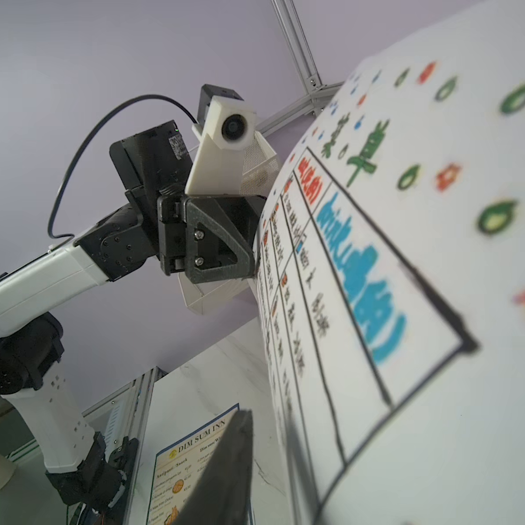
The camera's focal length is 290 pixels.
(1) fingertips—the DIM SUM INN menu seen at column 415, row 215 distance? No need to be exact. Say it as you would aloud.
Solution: seven centimetres
